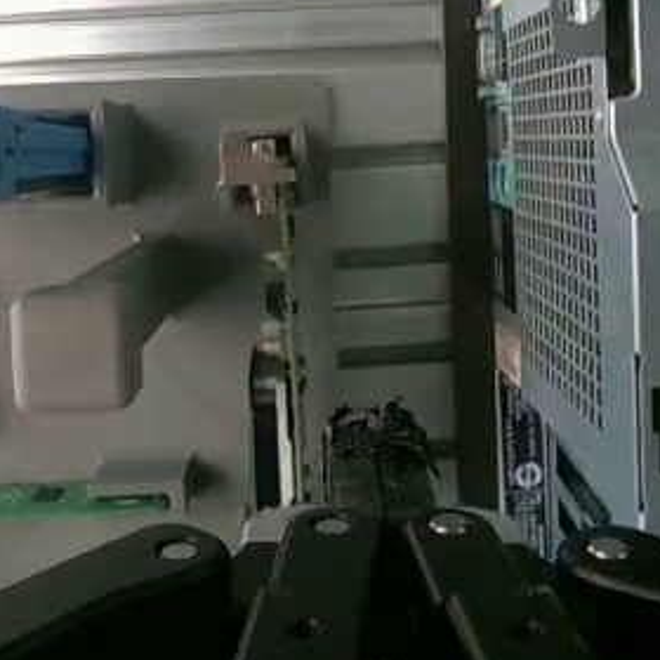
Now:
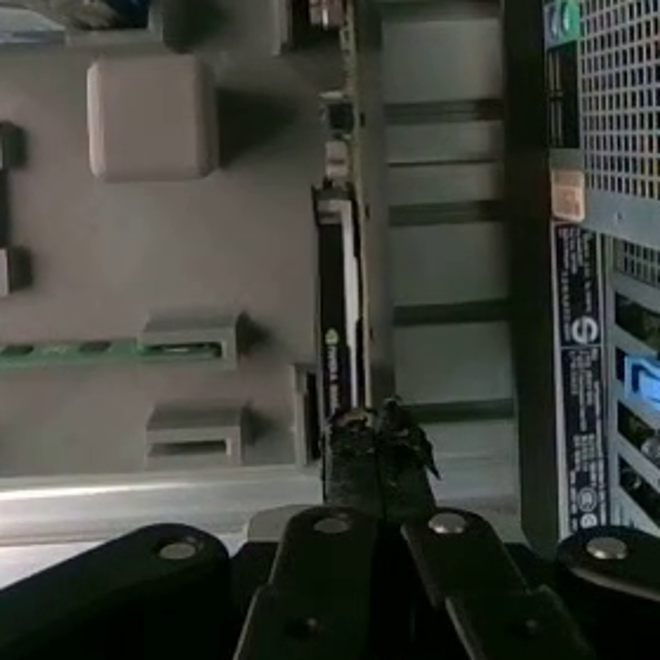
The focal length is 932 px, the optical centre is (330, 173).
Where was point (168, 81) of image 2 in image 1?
[88, 316]
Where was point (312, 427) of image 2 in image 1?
hidden
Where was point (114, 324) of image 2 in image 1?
[68, 464]
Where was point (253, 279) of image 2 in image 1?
[204, 421]
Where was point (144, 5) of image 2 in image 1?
[90, 174]
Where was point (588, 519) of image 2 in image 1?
out of view
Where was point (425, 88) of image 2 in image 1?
[373, 233]
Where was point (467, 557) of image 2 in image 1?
on the gripper
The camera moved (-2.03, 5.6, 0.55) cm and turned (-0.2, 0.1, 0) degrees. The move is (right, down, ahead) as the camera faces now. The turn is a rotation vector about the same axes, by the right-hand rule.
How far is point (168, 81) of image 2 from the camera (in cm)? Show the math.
Match in image 1: (88, 316)
Lens distortion: small
Without the rotation = (88, 316) rotated by (0.2, -0.1, 0) degrees = (86, 313)
Shift in y = 313 − 81 = 232 px
Pixels from centre = 313 − 173 = 140 px
Depth = (focal length × move down − pixels from centre × move ahead) / shift = (932 × 5.6 − 140 × 0.55) / 232 = (5219.2 − 77) / 232 = 5142.2 / 232 = 22.2 cm
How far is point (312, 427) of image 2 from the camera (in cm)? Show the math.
Match in image 1: hidden, so can't triangulate
Depth ≈ 32.9 cm
